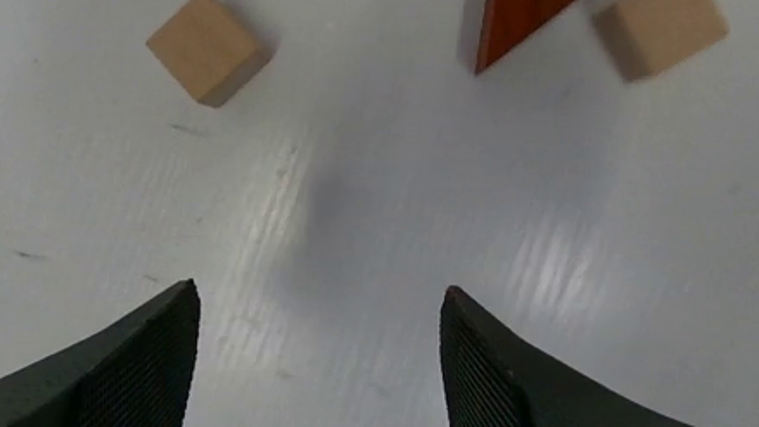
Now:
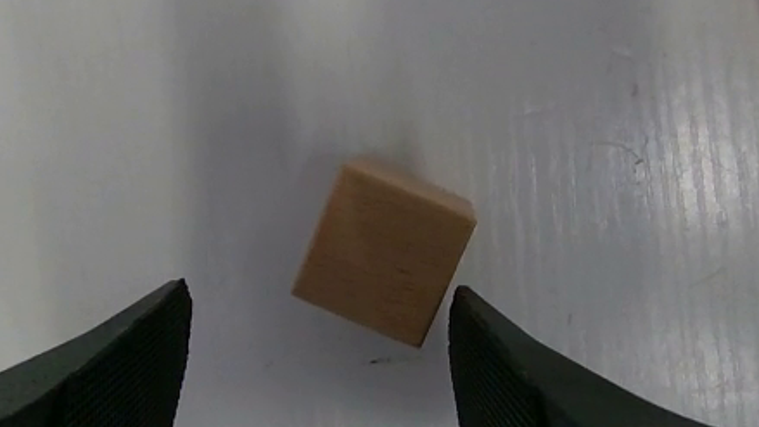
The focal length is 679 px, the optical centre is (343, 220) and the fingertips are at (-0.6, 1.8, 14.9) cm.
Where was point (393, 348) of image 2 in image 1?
[190, 111]
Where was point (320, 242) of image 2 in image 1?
[174, 23]
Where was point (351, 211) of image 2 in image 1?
[198, 14]
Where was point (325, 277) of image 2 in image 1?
[168, 43]
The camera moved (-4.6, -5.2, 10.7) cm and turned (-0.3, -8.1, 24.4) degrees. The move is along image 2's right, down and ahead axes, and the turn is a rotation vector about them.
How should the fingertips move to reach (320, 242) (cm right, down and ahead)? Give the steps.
Match in image 1: (174, 23)
Lens distortion: small
Without the rotation = (174, 23) rotated by (0.3, 8.1, -24.4) degrees = (206, 91)
Shift in y = 91 - 242 = -151 px
Pixels from centre = 91 - 220 = -129 px
Depth = (focal length * move down - pixels from centre * move ahead) / shift = (679 * (-5.2) - (-129) * 10.7) / (-151) = (-3530.8 - (-1380.3)) / (-151) = -2150.5 / (-151) = 14.2 cm
Right of the camera = (x - centre x) * depth / focal length = (320 - 343) * 14.2 / 679 = -0.5 cm
Down from the camera = (y - centre y) * depth / focal length = (242 - 220) * 14.2 / 679 = 0.5 cm
From the fingertips = (right, down, depth) - fingertips = (-0.5, 0.5, 14.2) - (-0.6, 1.8, 14.9) = (0.1, -1.3, -0.7) cm
Would the fingertips close on that exact spot? maybe
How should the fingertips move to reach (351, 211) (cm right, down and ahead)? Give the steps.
Match in image 1: (198, 14)
Lens distortion: small
Without the rotation = (198, 14) rotated by (0.3, 8.1, -24.4) degrees = (223, 72)
Shift in y = 72 - 211 = -139 px
Pixels from centre = 72 - 220 = -148 px
Depth = (focal length * move down - pixels from centre * move ahead) / shift = (679 * (-5.2) - (-148) * 10.7) / (-139) = (-3530.8 - (-1583.6)) / (-139) = -1947.2 / (-139) = 14.0 cm
Right of the camera = (x - centre x) * depth / focal length = (351 - 343) * 14.0 / 679 = 0.2 cm
Down from the camera = (y - centre y) * depth / focal length = (211 - 220) * 14.0 / 679 = -0.2 cm
From the fingertips = (right, down, depth) - fingertips = (0.2, -0.2, 14.0) - (-0.6, 1.8, 14.9) = (0.8, -2.0, -0.9) cm
Would the fingertips close on that exact spot? no
